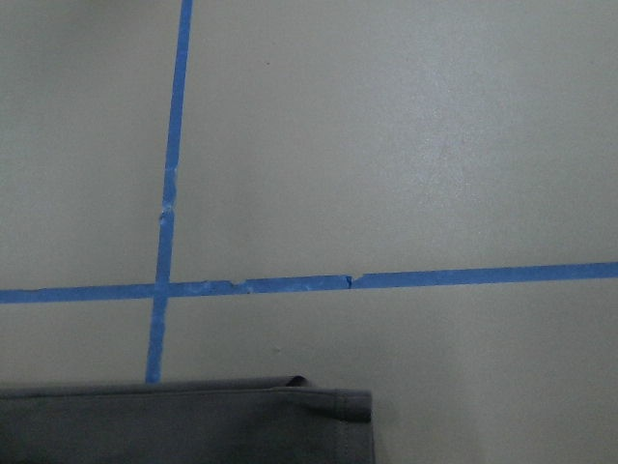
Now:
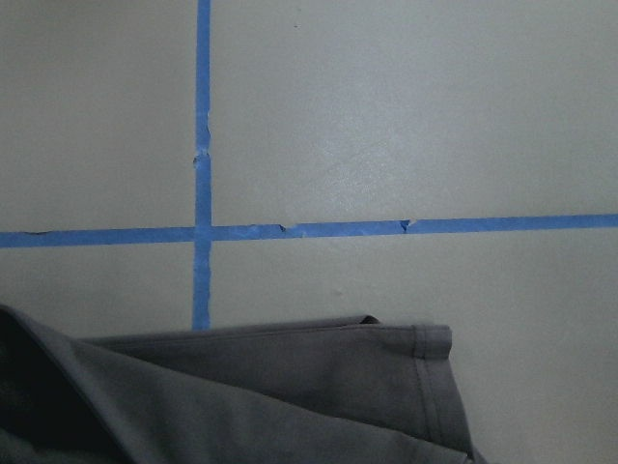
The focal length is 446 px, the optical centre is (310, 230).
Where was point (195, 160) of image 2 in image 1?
[161, 217]
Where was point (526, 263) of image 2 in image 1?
[474, 321]
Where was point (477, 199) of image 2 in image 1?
[431, 250]
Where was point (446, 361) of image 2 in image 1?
[368, 423]
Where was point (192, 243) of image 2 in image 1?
[151, 299]
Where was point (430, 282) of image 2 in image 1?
[367, 341]
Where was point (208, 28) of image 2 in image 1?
[183, 77]
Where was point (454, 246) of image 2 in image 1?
[398, 301]
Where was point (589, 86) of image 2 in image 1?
[588, 106]
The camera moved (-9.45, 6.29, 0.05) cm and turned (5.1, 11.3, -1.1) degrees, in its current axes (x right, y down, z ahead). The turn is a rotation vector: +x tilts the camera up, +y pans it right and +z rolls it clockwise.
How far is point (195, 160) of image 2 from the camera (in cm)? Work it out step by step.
Match in image 1: (161, 217)
Lens distortion: small
Without the rotation = (161, 217) rotated by (-5.1, -11.3, 1.1) degrees = (54, 253)
Parallax in x = 54 - 195 = -141 px
Pixels from centre = 54 - 310 = -256 px
Depth = (focal length × move right - pixels from centre × move ahead) / parallax = (446 × (-9.45) - (-256) × 0.05) / (-141) = (-4214.7 - (-12.8)) / (-141) = -4201.9 / (-141) = 29.8 cm
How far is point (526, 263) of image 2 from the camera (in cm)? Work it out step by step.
Match in image 1: (474, 321)
Lens distortion: small
Without the rotation = (474, 321) rotated by (-5.1, -11.3, 1.1) degrees = (380, 360)
Parallax in x = 380 - 526 = -146 px
Pixels from centre = 380 - 310 = 70 px
Depth = (focal length × move right - pixels from centre × move ahead) / parallax = (446 × (-9.45) - 70 × 0.05) / (-146) = (-4214.7 - 3.5) / (-146) = -4218.2 / (-146) = 28.9 cm
